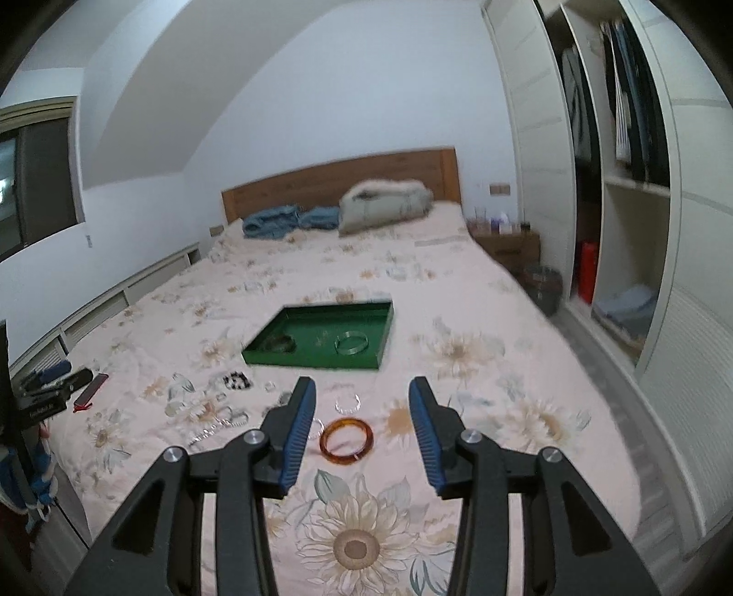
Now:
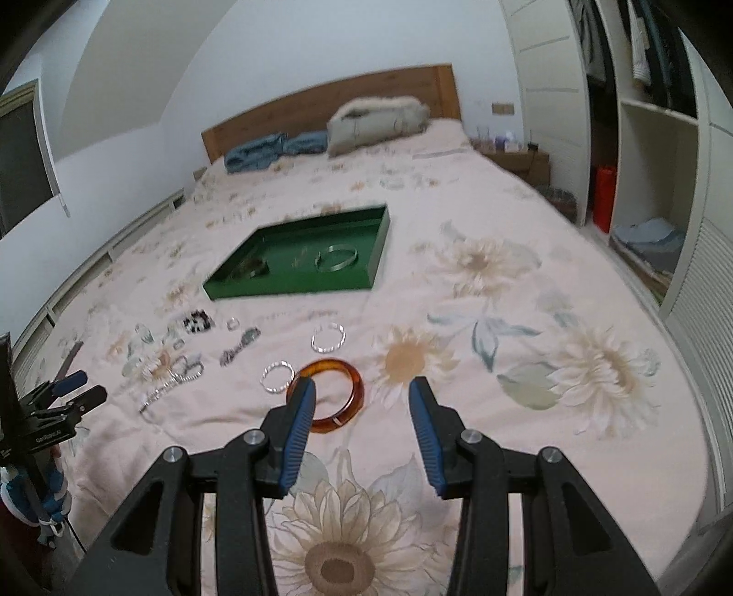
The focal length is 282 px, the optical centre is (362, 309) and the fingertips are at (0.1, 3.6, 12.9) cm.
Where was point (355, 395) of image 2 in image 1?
[368, 442]
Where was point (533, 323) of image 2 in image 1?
[491, 397]
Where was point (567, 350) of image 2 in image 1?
[511, 415]
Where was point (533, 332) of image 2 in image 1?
[490, 403]
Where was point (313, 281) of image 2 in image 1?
[334, 360]
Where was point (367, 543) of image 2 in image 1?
[375, 530]
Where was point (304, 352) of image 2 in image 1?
[330, 412]
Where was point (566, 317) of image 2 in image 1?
[516, 393]
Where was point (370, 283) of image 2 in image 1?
[378, 364]
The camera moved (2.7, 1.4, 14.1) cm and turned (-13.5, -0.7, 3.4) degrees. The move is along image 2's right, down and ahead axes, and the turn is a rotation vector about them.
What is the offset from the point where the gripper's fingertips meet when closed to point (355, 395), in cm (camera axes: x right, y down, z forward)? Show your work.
Match in image 1: (368, 442)
Lens distortion: too large to triangulate
Depth: about 24.0 cm
Right of the camera: about -0.6 cm
Down from the camera: about 7.6 cm
Offset = (right, down, depth) - fingertips = (-0.6, 7.6, 24.0) - (0.1, 3.6, 12.9) = (-0.7, 4.0, 11.1) cm
Between the fingers? no
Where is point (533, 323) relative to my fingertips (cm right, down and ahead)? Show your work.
Match in image 1: (491, 397)
Lens distortion: too large to triangulate
Depth: about 25.0 cm
Right of the camera: about 17.5 cm
Down from the camera: about 1.5 cm
Offset = (right, down, depth) - fingertips = (17.5, 1.5, 25.0) - (0.1, 3.6, 12.9) = (17.4, -2.1, 12.1) cm
Between the fingers? no
